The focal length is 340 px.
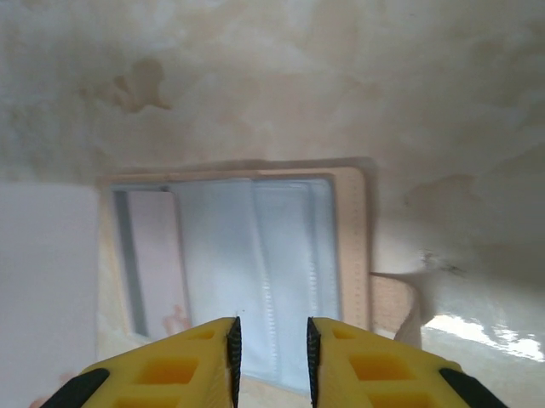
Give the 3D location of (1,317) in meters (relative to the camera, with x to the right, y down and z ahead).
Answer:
(-0.262, 0.106, 0.320)

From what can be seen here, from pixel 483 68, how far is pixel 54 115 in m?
0.243

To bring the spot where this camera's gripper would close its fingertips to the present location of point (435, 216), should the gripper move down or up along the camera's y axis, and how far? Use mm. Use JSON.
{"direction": "up", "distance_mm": 32}

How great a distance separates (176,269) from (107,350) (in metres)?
0.117

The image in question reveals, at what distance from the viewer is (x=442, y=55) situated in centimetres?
10.3

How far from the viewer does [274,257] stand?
0.470 ft

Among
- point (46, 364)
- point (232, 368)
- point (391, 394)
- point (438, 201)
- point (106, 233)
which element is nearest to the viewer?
point (391, 394)

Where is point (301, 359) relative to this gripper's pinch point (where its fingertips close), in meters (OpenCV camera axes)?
(0.012, 0.032, 0.054)

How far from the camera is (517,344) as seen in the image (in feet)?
0.352

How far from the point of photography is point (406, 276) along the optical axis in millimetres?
122

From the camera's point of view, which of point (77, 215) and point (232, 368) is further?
point (77, 215)

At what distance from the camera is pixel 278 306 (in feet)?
0.484

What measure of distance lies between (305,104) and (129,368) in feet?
0.342

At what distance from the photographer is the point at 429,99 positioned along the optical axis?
4.20 inches

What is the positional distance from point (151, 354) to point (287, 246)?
78 millimetres

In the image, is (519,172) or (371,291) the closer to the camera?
(519,172)

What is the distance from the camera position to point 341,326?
0.082m

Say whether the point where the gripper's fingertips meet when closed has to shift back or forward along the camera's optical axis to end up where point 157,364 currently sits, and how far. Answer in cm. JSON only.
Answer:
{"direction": "back", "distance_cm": 2.4}

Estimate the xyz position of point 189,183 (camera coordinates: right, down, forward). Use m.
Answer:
(-0.042, -0.012, 0.169)

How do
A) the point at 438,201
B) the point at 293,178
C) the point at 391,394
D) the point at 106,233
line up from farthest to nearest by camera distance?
the point at 106,233, the point at 293,178, the point at 438,201, the point at 391,394

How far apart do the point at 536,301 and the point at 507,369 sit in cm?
2.6

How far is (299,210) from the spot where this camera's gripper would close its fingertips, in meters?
0.054

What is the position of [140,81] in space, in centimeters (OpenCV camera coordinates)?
(-6.9, -6.6, 17.4)

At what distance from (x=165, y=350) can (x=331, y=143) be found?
90mm

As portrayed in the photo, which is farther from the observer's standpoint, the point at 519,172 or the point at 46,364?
the point at 46,364

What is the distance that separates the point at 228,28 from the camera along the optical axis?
0.140 m

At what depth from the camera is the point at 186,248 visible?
0.588ft
